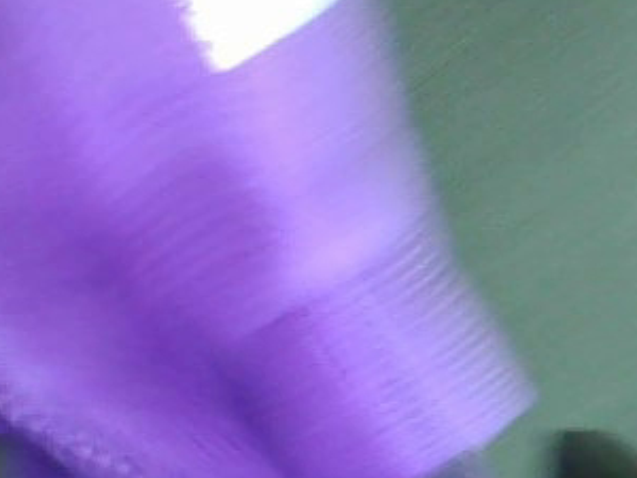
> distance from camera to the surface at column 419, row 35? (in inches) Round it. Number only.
9
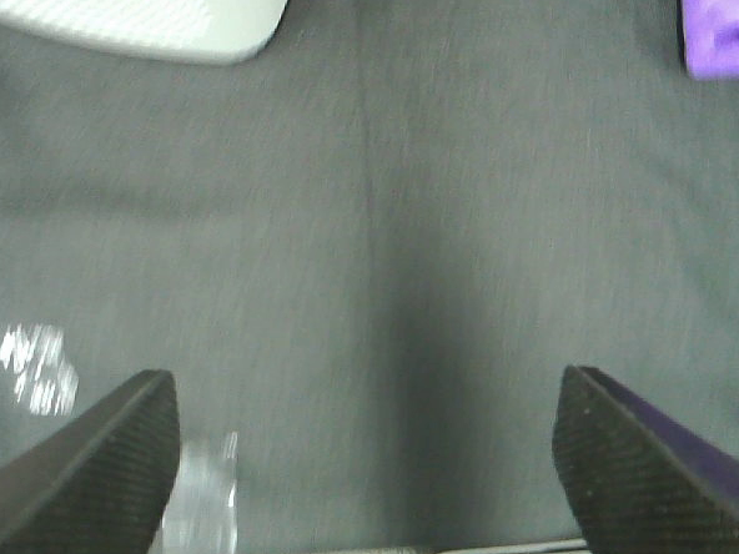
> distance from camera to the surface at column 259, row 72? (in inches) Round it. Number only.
18
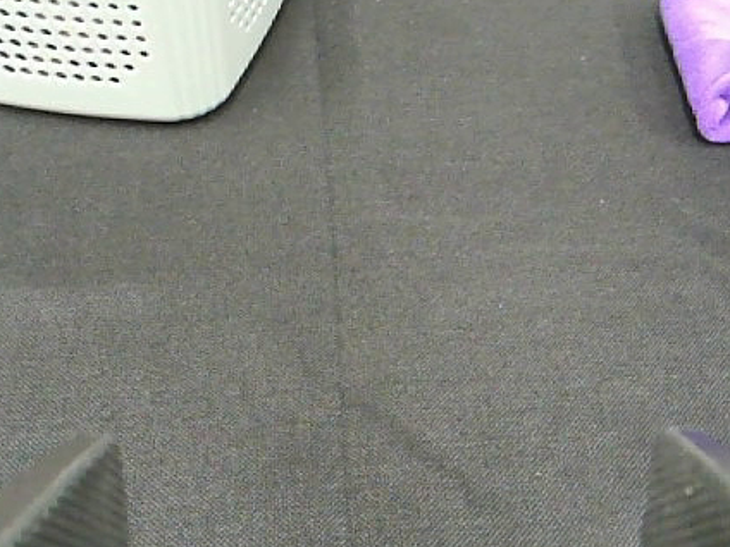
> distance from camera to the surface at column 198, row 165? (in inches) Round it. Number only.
20
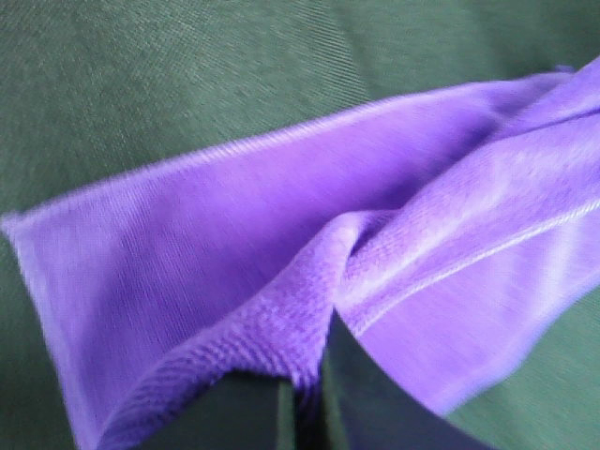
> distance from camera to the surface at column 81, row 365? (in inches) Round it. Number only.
6
